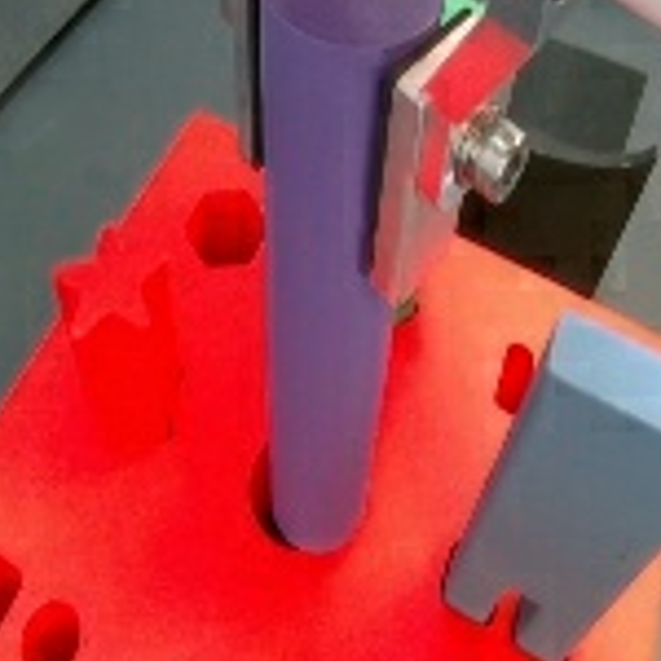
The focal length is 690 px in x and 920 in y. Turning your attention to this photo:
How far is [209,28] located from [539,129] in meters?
0.21

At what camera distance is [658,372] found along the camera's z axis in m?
0.15

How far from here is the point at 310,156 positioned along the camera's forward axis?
13.5cm

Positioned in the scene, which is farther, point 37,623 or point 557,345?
point 37,623

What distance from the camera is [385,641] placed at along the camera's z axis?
0.22 m

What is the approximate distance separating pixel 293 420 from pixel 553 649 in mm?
99

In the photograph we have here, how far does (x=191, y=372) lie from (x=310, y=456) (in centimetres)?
8.3

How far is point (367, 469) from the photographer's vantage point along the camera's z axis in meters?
0.21

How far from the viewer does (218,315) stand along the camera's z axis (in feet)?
0.89

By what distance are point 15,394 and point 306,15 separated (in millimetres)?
178

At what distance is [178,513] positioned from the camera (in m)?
0.23

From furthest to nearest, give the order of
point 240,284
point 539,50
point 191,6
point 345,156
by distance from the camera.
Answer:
point 191,6
point 539,50
point 240,284
point 345,156

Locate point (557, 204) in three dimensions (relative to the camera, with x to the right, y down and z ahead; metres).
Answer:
(0.107, -0.045, 0.331)

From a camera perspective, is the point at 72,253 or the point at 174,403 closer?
the point at 174,403

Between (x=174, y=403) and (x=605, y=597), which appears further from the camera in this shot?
(x=174, y=403)

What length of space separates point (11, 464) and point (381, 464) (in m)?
0.13

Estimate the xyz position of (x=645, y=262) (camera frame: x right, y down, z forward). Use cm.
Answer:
(16.6, -2.7, 37.2)

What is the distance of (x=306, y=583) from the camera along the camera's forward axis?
0.23m

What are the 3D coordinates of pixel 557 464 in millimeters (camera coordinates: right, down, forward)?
(52, 23, 163)

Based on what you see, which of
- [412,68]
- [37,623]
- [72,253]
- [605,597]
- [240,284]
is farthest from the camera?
[72,253]

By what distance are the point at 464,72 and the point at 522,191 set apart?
0.771ft

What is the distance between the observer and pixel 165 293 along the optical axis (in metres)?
0.22

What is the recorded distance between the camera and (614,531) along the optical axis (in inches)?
6.57
